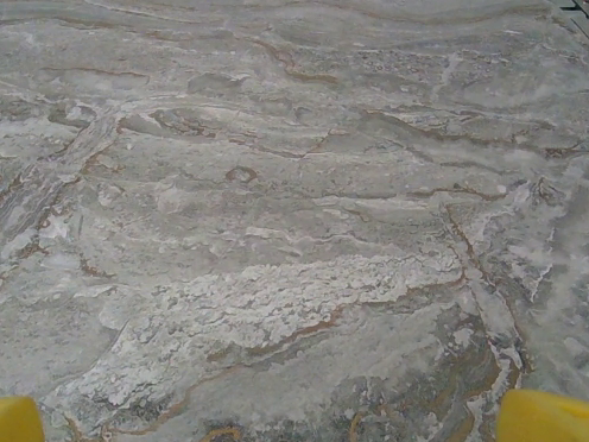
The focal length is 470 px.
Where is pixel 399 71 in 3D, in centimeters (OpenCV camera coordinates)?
(6.3, -9.0, 28.7)

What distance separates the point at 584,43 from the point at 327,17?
0.169m

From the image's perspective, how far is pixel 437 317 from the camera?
0.179m

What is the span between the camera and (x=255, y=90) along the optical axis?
0.877 ft

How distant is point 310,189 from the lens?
8.64 inches

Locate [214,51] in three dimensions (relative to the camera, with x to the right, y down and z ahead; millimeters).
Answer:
(-51, -106, 292)

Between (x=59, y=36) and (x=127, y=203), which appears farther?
(x=59, y=36)

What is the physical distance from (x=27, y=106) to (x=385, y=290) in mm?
215

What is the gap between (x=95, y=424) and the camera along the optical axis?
0.145m

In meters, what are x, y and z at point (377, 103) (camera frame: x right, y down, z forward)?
(0.046, -0.065, 0.265)

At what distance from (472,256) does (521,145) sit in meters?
0.084

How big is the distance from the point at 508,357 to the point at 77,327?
0.521 feet

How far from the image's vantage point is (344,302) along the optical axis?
181 mm

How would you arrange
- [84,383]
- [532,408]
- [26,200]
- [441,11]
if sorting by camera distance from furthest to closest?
[441,11]
[26,200]
[84,383]
[532,408]

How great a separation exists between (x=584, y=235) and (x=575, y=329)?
51 mm

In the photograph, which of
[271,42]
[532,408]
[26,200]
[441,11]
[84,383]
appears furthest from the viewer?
[441,11]

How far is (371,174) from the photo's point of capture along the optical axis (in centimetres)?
22.8

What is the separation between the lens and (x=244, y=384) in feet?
0.517

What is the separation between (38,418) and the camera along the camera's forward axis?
9.0 centimetres

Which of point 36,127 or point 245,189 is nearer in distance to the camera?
point 245,189

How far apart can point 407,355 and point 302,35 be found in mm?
224

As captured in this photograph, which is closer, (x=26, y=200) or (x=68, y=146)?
(x=26, y=200)

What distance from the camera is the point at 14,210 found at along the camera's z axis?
20.1 centimetres
